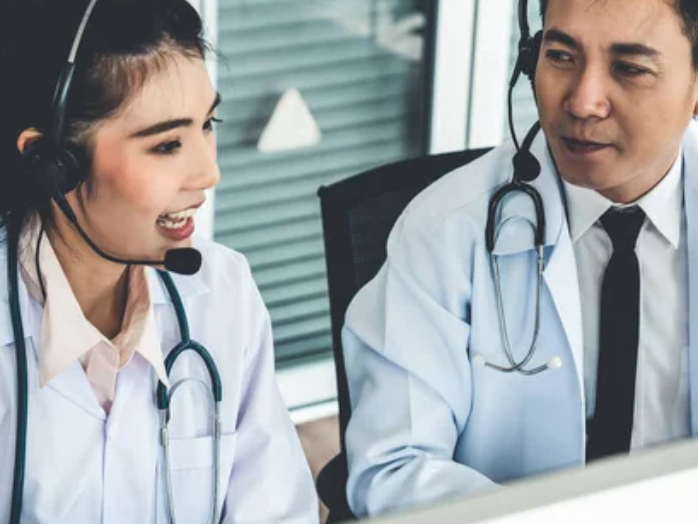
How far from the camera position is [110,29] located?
4.03ft

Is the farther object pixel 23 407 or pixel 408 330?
pixel 408 330

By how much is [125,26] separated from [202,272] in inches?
12.5

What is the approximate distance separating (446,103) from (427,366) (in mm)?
1512

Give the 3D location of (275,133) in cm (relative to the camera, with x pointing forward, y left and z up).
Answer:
(269, 17, 30)

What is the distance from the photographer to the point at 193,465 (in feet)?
4.39

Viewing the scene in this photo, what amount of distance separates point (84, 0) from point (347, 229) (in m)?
0.52

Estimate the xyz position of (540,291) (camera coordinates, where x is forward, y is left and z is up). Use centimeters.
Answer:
(147, -24, -4)

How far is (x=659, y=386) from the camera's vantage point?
5.00 ft

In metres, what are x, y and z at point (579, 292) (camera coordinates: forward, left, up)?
(1.50, -0.30, -0.04)

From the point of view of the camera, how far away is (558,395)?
1.46 metres

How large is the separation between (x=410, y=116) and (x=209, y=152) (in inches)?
64.4

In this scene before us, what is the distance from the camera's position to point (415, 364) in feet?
4.68

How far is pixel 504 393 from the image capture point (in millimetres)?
1476

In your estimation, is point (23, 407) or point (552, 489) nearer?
point (552, 489)

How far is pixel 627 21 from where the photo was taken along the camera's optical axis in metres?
1.40

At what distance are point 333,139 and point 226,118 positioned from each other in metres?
0.30

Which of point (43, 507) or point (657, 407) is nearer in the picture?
point (43, 507)

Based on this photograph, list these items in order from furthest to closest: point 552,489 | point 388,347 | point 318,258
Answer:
point 318,258 → point 388,347 → point 552,489

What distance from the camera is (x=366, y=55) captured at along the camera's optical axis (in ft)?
9.09

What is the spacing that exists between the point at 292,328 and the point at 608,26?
1.65m

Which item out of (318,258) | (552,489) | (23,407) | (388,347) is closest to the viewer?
(552,489)

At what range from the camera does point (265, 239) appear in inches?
110
